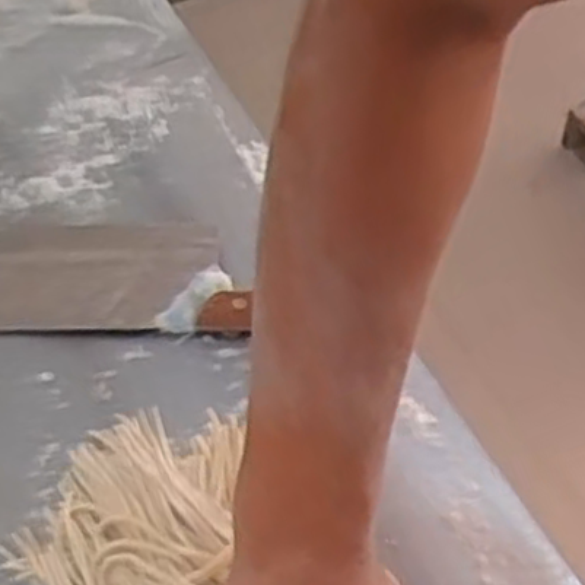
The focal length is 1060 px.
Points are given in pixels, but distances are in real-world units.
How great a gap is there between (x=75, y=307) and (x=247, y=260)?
0.121 m

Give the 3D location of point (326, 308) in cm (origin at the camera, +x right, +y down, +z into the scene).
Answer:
(1.3, 0.7, 42.9)

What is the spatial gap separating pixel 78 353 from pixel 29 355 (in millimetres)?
32

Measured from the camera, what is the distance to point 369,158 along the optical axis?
1.327ft

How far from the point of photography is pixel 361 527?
46.5 centimetres

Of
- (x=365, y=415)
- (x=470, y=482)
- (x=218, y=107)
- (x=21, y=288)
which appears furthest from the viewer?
(x=218, y=107)

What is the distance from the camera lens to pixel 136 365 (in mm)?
696

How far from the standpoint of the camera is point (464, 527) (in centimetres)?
62.5

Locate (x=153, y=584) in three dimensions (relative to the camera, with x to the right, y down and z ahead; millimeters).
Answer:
(-78, 165, 588)

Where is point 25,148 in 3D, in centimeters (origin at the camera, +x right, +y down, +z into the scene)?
(-20.3, -11.0, 80.6)

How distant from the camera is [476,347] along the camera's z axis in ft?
5.639

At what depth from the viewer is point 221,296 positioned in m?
0.696

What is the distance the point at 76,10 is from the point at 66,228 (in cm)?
24.3

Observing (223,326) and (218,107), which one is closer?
(223,326)

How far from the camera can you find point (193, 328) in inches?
27.62

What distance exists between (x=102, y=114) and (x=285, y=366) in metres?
0.454

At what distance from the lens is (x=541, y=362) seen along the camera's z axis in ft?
5.646

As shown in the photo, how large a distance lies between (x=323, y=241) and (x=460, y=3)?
100mm

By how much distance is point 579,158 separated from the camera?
2070 mm

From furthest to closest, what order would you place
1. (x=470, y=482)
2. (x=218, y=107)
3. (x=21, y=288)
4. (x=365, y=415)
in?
(x=218, y=107) → (x=21, y=288) → (x=470, y=482) → (x=365, y=415)

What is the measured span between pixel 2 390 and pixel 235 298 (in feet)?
0.540

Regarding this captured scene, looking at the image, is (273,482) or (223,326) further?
(223,326)
